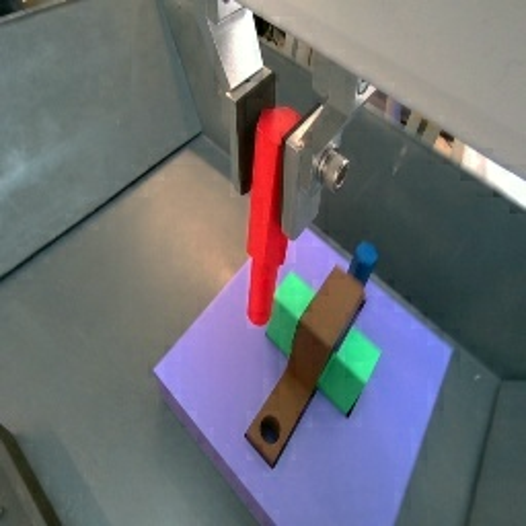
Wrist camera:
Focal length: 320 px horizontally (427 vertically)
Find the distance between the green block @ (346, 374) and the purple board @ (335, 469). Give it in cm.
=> 6.6
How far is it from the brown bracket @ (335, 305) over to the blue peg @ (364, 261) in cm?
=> 6.8
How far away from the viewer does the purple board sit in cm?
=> 28.5
